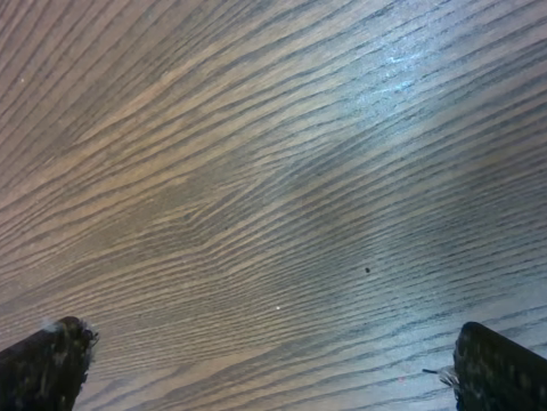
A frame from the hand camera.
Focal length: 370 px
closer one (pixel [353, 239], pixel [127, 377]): Pixel [353, 239]
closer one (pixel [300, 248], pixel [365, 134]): Pixel [365, 134]
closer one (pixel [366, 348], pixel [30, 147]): Pixel [366, 348]
